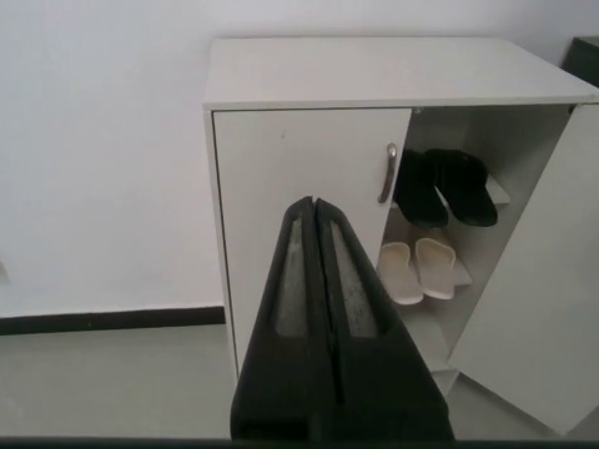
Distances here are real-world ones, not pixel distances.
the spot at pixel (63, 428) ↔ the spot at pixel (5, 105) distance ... 70 centimetres
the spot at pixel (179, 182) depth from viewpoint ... 88 centimetres
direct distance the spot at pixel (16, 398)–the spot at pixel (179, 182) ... 71 centimetres
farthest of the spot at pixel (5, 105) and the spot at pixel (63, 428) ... the spot at pixel (63, 428)
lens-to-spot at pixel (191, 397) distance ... 102 centimetres
